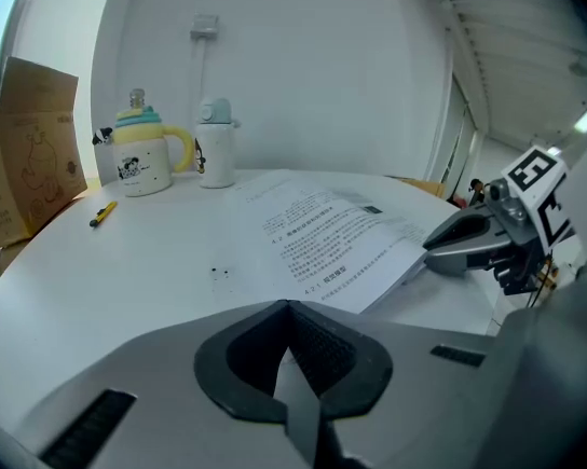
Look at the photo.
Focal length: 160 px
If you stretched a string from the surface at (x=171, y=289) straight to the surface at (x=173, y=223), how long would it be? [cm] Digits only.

11.6

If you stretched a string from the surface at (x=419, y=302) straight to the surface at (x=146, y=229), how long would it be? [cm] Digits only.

32.5

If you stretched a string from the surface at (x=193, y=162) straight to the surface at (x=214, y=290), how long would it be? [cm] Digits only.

33.5

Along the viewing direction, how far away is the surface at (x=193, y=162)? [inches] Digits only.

12.5

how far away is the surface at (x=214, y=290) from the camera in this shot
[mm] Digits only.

120

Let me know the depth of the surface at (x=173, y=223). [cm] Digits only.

18.9

